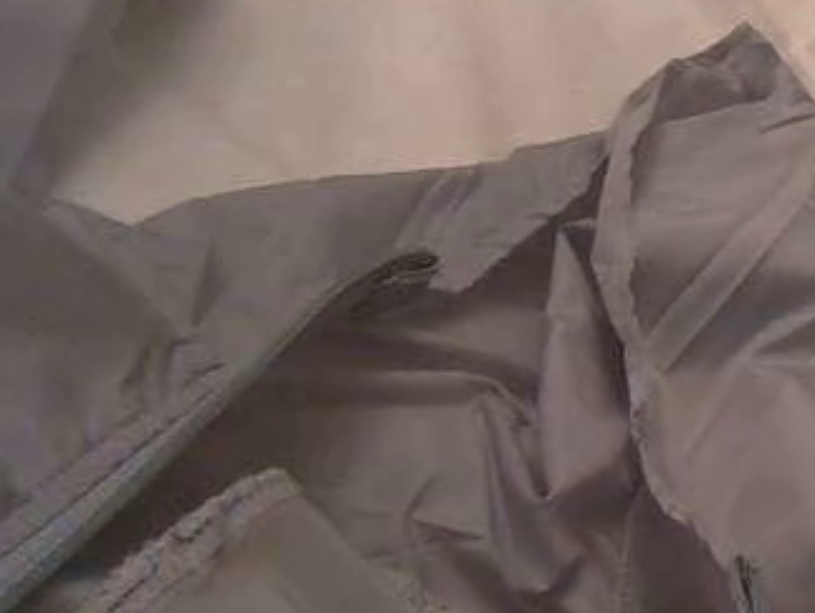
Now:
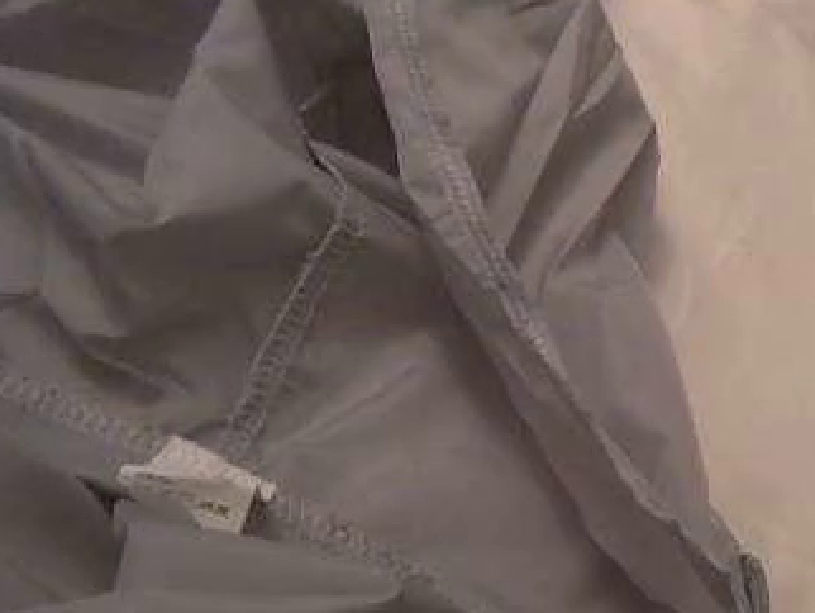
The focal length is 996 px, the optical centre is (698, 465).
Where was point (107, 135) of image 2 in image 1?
[521, 367]
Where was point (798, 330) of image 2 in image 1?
out of view
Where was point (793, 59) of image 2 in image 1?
out of view
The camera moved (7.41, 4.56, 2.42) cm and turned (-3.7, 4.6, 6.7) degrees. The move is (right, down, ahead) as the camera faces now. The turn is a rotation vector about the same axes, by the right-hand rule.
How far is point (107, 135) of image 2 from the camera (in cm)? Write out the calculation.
Match in image 1: (521, 367)
Lens distortion: small
Without the rotation = (521, 367) rotated by (3.7, -4.6, -6.7) degrees = (421, 326)
Shift in x = 421 - 107 = 314 px
Pixels from centre = 421 - 698 = -277 px
Depth = (focal length * move right - pixels from centre * move ahead) / shift = (996 * 7.41 - (-277) * 2.42) / 314 = (7380.36 - (-670.34)) / 314 = 8050.7 / 314 = 25.6 cm
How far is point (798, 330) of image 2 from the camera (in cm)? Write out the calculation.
Match in image 1: out of view, so can't triangulate
Depth by eye ≈ 38.3 cm
